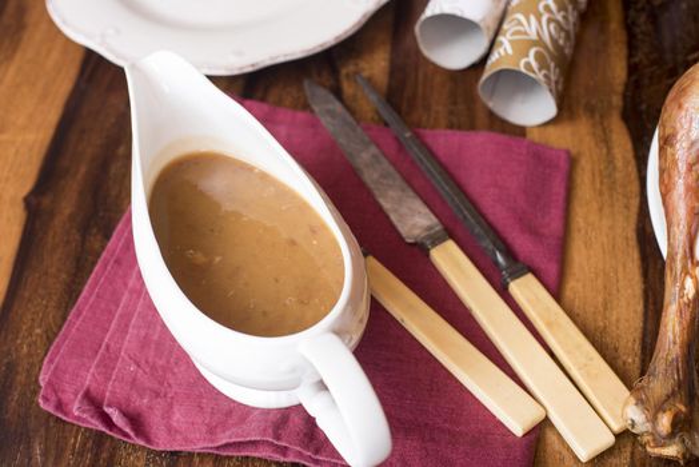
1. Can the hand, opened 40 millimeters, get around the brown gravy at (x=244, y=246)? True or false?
False
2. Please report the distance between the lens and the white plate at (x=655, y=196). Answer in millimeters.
632 millimeters
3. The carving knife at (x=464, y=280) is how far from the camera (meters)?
0.618 meters
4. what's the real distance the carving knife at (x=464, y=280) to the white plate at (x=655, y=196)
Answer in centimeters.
10.3 centimeters
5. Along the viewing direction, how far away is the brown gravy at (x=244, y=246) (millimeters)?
566 millimeters
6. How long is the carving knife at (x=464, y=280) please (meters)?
0.223 meters
